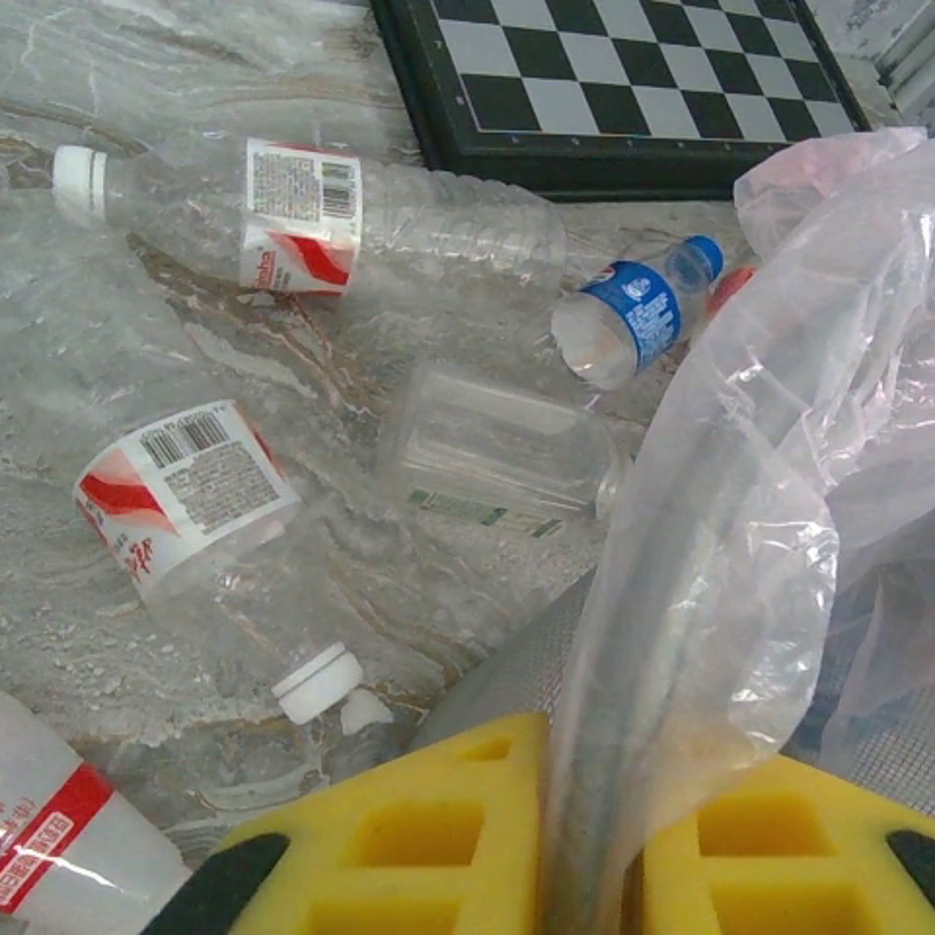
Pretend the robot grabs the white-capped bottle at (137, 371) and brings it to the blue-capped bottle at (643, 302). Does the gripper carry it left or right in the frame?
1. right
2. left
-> 1.
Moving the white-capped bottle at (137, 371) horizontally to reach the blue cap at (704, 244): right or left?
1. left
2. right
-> 2.
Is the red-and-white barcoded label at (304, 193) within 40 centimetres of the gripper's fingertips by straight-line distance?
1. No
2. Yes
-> 2.
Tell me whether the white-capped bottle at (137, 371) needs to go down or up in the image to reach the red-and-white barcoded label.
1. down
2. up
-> 2.
